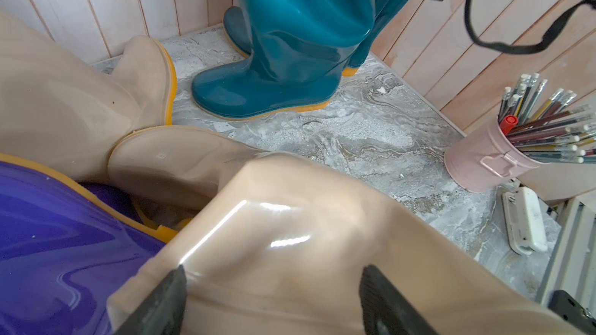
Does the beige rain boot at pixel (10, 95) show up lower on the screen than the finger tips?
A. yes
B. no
B
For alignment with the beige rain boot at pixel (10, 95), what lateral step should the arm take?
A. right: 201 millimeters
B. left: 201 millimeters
B
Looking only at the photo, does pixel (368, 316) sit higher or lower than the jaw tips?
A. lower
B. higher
A
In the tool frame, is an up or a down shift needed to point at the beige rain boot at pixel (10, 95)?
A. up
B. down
A
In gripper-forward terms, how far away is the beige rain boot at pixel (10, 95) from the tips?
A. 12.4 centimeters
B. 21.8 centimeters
A
